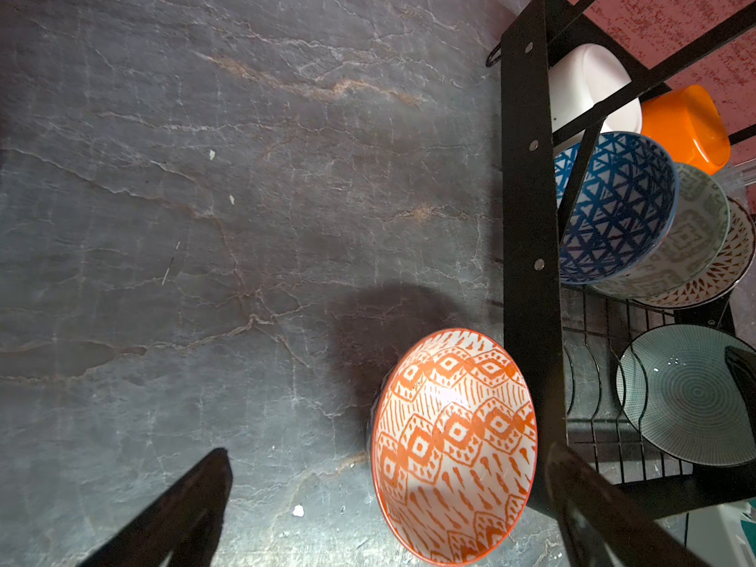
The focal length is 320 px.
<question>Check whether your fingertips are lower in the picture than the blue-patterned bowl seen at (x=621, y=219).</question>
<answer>Yes.</answer>
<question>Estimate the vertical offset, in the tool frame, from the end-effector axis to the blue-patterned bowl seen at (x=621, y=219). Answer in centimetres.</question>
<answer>0.9 centimeters up.</answer>
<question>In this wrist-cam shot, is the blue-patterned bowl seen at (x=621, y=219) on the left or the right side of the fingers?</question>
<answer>Right.</answer>
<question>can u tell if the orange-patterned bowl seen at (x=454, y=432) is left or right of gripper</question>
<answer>Right.</answer>
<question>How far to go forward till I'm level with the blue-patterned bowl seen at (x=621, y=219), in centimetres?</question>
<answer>Approximately 20.5 centimeters.</answer>
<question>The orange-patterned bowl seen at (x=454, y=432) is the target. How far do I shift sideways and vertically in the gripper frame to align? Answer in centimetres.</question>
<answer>4.9 centimeters right, then 10.5 centimeters down.</answer>
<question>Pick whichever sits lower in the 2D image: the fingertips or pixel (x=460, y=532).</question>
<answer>Pixel (x=460, y=532).</answer>
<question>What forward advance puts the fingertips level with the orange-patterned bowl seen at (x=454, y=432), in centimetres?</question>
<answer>Approximately 9.8 centimeters.</answer>
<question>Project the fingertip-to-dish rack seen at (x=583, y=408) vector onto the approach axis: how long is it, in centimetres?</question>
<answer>Approximately 14.9 centimeters.</answer>
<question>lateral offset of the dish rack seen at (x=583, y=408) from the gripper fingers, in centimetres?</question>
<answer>18.0 centimeters right.</answer>
